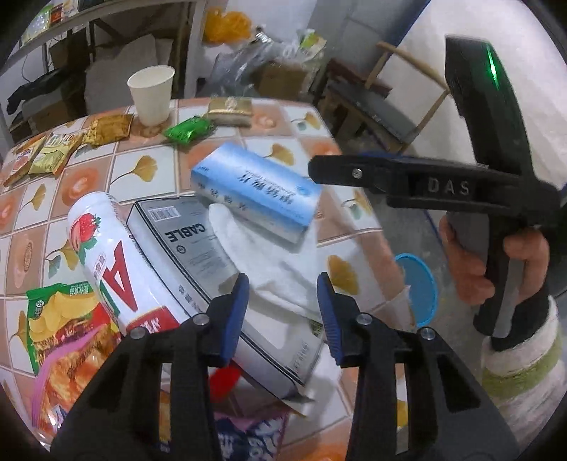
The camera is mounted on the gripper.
Question: what depth is the light blue box @ x=255, y=195 at
a. 105 mm
b. 54 mm
c. 205 mm
Answer: c

Question: Is the separation between the white strawberry can @ x=117, y=262 and the camera under 220 mm?
a. Yes
b. No
Answer: a

Question: Please tell me the depth of the blue trash basket @ x=418, y=287 as seen from the camera.
a. 680 mm
b. 362 mm
Answer: a

Question: How far back from the lens is the white glove @ x=269, y=262?
a. 121 mm
b. 191 mm
Answer: b

